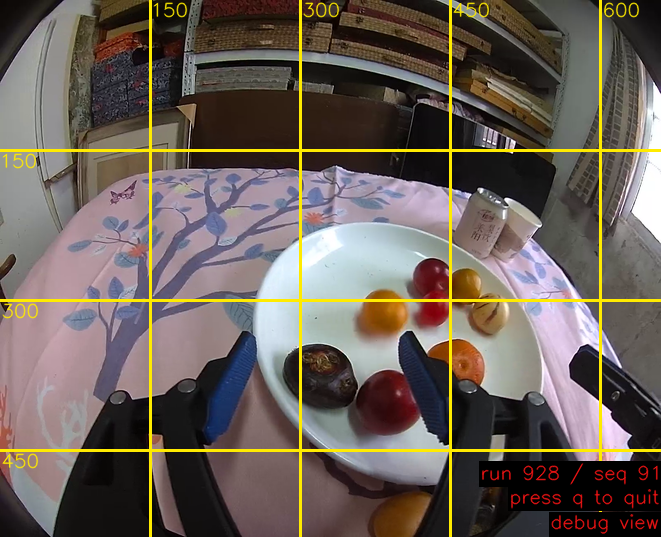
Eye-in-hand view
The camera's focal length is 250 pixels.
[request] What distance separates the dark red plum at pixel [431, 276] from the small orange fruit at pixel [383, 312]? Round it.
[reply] approximately 7 cm
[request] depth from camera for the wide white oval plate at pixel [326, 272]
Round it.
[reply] approximately 24 cm
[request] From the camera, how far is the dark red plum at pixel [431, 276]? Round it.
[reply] approximately 22 cm
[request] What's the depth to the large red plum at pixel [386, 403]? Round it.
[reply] approximately 12 cm
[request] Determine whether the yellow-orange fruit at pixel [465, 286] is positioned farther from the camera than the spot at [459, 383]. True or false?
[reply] true
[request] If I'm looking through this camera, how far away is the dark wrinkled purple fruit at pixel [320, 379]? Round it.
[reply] approximately 14 cm
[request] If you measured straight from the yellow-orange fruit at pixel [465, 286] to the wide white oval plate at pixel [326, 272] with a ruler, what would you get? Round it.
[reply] approximately 14 cm
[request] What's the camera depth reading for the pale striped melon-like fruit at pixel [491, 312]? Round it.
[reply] approximately 20 cm
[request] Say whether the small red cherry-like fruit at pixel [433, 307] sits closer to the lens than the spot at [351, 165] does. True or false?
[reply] true
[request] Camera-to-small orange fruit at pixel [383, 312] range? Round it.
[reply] approximately 19 cm
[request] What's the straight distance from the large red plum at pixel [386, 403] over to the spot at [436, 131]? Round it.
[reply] approximately 105 cm
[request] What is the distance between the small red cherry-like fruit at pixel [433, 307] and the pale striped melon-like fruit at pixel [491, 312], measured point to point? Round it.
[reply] approximately 6 cm
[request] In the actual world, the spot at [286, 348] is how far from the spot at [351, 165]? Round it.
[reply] approximately 97 cm
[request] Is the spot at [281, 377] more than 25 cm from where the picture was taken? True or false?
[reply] false
